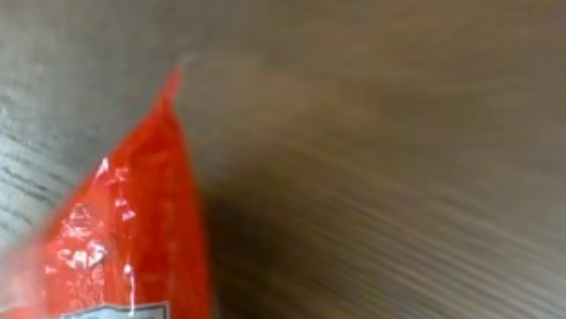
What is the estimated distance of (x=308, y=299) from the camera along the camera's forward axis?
0.150m

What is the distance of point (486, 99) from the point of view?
0.131m

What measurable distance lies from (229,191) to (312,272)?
1.09 inches

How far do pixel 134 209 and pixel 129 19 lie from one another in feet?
0.234

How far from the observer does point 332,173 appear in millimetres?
141

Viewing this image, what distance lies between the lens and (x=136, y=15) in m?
0.144

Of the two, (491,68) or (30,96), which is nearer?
(491,68)

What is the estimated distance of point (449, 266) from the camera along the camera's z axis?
0.460 ft

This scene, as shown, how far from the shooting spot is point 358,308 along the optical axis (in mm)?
147

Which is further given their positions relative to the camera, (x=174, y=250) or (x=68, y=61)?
(x=68, y=61)

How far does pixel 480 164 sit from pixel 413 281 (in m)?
0.030

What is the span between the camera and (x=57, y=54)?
15.2cm

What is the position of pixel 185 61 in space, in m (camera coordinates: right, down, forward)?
(-0.024, -0.024, 0.144)

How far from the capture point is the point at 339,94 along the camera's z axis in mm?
137

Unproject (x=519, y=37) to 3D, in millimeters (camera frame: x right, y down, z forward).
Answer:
(45, -24, 127)

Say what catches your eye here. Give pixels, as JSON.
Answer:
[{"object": "packet", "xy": [123, 272]}]

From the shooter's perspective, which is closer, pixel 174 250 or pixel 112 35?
pixel 174 250
